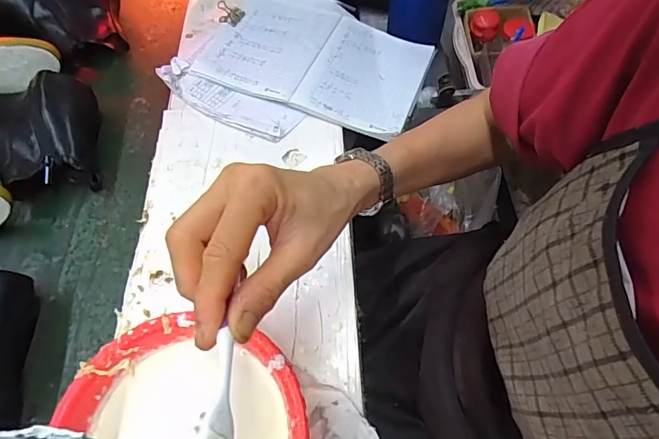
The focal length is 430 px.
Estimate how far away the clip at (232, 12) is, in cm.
66.3
